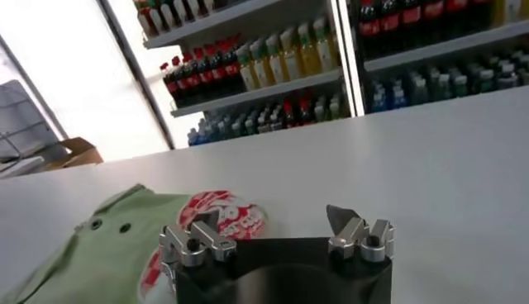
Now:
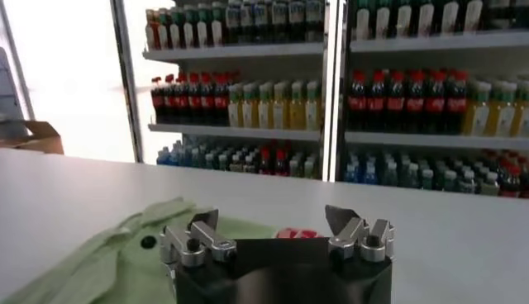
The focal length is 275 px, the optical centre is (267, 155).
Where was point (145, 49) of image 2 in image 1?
[145, 39]
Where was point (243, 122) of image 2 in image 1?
[259, 83]
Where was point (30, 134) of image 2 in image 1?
[69, 152]
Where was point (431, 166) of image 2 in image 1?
[464, 71]
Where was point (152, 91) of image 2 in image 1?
[164, 78]
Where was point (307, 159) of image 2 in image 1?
[331, 102]
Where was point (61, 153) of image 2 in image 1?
[100, 161]
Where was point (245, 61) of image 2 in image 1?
[242, 20]
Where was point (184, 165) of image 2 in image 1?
[212, 141]
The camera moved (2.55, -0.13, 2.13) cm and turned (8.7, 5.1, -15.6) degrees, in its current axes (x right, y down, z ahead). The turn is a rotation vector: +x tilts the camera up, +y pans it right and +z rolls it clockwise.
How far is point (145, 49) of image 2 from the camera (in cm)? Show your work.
Same point in image 1: (145, 39)
Lens distortion: small
Without the rotation = (145, 39) rotated by (-8.7, -5.1, 15.6) degrees = (153, 51)
Disparity in x = 153 − 145 = 8 px, too small to triangulate
Depth by eye ≈ 135.8 cm
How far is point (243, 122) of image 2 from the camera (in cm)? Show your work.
Same point in image 1: (259, 83)
Lens distortion: small
Without the rotation = (259, 83) rotated by (-8.7, -5.1, 15.6) degrees = (249, 123)
Disparity in x = 249 − 243 = 6 px, too small to triangulate
Depth by eye ≈ 128.0 cm
